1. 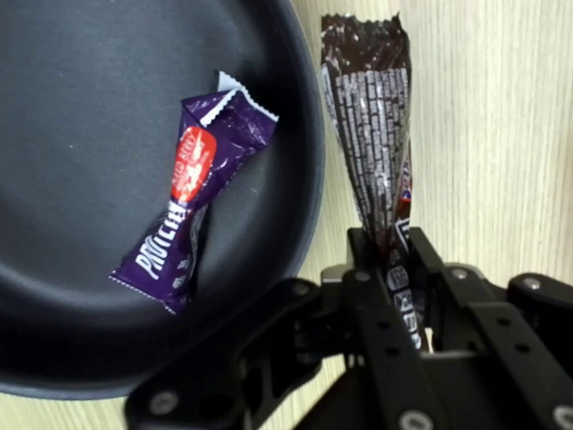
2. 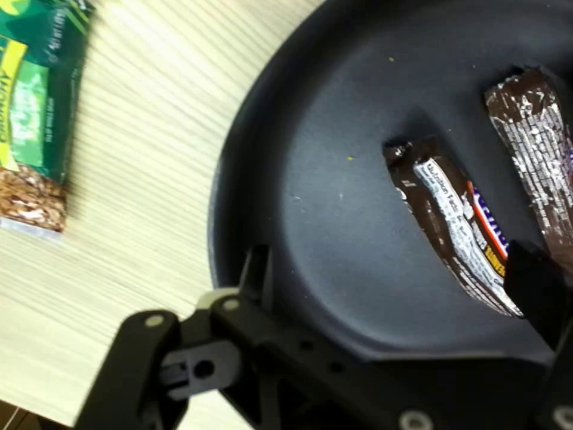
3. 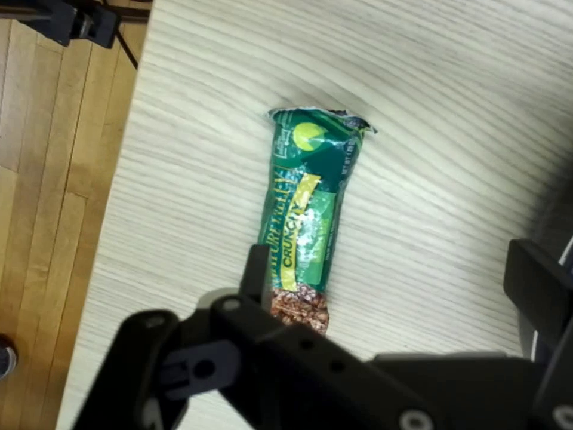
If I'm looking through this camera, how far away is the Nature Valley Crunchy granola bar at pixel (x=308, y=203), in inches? 8.3 inches
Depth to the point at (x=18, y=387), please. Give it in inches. 54.0 inches
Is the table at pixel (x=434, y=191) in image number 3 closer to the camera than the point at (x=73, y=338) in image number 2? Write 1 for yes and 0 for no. 1
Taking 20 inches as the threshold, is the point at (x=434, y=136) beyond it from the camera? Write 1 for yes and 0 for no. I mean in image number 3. 0
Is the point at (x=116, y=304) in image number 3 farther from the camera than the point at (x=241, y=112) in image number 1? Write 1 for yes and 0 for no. 1
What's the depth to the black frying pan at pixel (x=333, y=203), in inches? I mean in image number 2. 9.9 inches
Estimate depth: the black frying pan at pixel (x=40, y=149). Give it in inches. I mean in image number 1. 10.1 inches
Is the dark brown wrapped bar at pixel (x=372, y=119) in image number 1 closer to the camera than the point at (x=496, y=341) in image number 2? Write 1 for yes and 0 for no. 1
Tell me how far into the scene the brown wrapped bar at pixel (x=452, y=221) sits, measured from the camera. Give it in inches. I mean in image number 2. 8.7 inches
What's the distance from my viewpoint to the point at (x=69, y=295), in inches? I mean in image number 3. 47.7 inches
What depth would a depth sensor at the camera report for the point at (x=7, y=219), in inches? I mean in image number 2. 9.9 inches
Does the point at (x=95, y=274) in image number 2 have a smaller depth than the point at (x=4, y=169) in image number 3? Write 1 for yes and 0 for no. 1
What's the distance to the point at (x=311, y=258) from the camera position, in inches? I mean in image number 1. 10.9 inches
